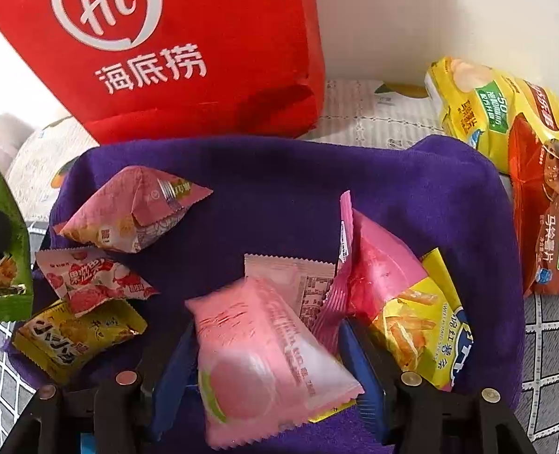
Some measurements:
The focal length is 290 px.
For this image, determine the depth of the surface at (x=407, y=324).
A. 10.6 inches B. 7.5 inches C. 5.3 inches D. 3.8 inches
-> D.
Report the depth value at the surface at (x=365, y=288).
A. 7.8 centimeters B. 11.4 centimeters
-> B.
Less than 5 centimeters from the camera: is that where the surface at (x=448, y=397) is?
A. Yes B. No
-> B.
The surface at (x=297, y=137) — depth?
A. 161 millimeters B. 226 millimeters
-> B.
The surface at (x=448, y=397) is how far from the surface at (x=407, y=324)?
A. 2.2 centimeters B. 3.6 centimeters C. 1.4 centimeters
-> B.
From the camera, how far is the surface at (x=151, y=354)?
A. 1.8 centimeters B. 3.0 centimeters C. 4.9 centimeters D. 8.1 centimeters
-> D.
